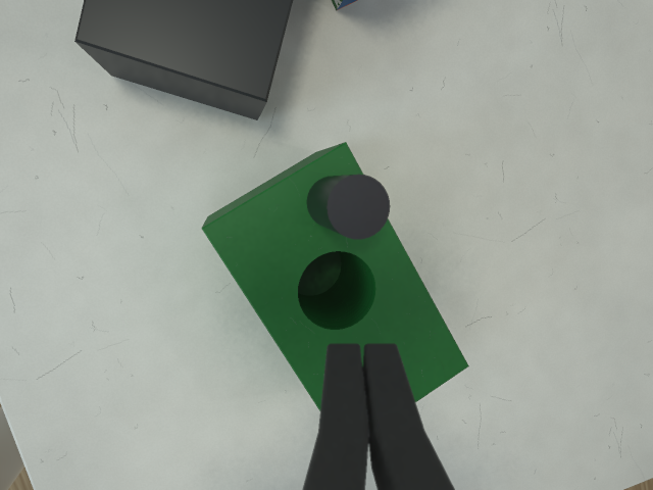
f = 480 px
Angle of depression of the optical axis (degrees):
76
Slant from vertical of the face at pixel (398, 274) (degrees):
90
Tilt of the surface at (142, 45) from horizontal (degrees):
0
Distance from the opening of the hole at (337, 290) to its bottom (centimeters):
5
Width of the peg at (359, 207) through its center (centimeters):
2
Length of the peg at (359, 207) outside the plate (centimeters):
3
